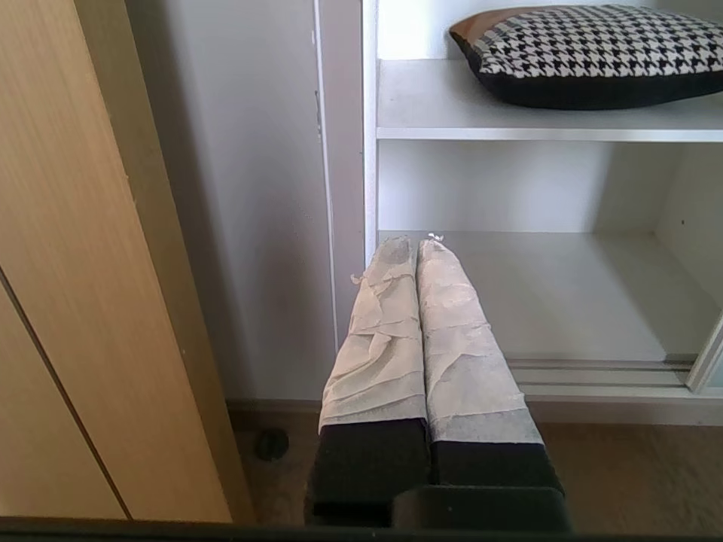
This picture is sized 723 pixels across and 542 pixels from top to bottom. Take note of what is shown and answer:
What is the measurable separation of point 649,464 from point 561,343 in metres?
0.259

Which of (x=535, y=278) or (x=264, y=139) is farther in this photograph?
(x=535, y=278)

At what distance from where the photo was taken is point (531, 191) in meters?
1.265

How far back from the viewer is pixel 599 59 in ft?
2.283

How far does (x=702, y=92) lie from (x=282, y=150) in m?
0.626

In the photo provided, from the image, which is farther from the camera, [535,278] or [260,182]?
[535,278]

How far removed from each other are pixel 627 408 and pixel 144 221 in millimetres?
901

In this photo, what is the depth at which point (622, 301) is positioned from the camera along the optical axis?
1088mm

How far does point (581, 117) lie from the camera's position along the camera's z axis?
0.745 metres

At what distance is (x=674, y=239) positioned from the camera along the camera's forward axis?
1.231m

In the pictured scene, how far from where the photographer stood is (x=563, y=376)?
919 millimetres

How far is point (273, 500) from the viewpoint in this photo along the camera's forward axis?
2.698ft

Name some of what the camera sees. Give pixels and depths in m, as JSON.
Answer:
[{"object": "wood-grain panel", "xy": [30, 264], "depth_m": 0.324}, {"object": "cushion", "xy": [618, 53], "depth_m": 0.695}]

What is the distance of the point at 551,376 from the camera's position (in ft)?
3.031

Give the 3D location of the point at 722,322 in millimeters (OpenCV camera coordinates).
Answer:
(591, 84, 792)

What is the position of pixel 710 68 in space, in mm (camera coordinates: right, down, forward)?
(489, -284, 684)

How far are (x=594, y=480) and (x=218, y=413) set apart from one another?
695mm

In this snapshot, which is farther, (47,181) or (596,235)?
(596,235)
